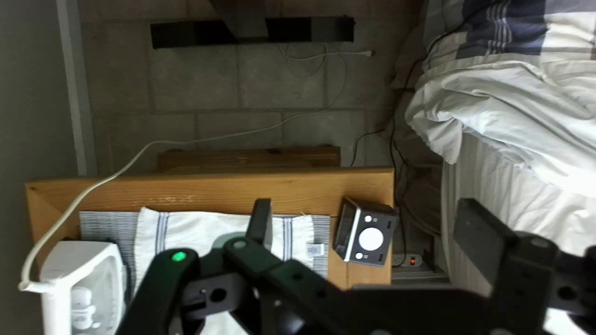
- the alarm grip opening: 0.096 meters
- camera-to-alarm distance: 0.562 meters
